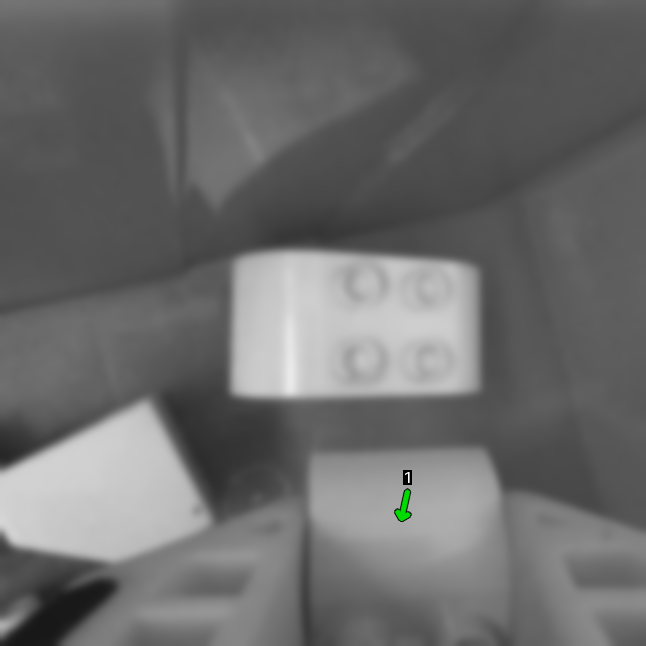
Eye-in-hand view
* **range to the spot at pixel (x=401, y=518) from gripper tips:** 1.1 centimeters.
